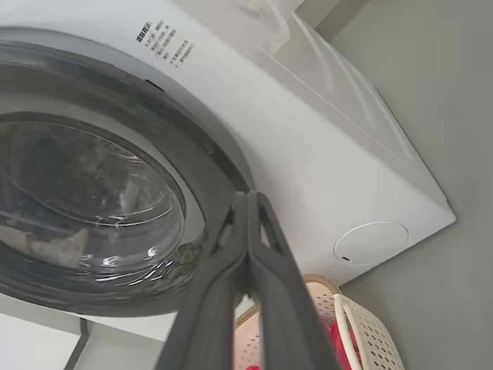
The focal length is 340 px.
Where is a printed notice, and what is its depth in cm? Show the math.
Position in the image: (169, 46)
Edges: (143, 26), (185, 60)
Size in pixels = sqrt((185 - 143)^2 + (60 - 26)^2) = 54 px
Physical size ≈ 4.5 cm
Distance from the camera = focal length * physical size / size in pixels = 340 * 4.5 / 54 = 28.3 cm
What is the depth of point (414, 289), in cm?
47.3
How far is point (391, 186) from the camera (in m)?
0.407
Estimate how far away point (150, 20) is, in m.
0.285
